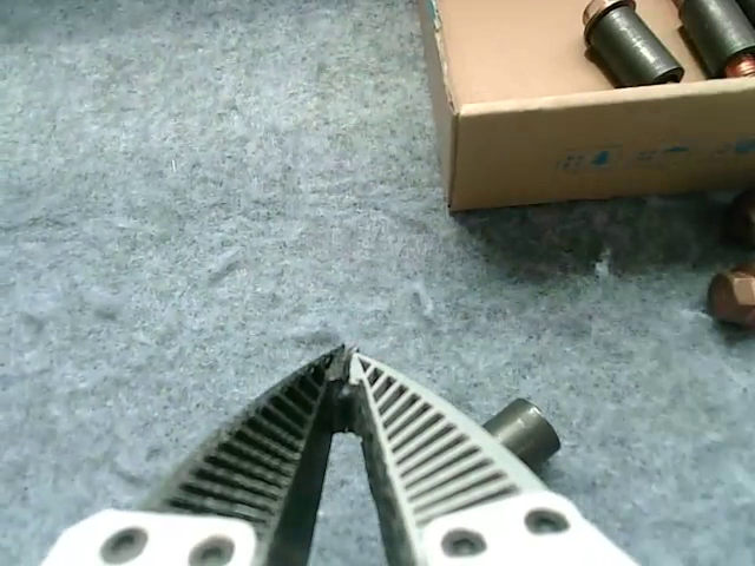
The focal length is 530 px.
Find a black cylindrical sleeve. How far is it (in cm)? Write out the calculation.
Pixel: (525, 430)
Edges: (502, 410), (549, 456)
Span in the image = √((549 - 502)² + (456 - 410)²) = 66 px
Actual span ≈ 1.7 cm
Depth = focal length × actual span / span in the image = 530 × 1.7 / 66 = 13.7 cm
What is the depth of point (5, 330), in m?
0.19
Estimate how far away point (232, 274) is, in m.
0.19
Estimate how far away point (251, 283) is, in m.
0.19
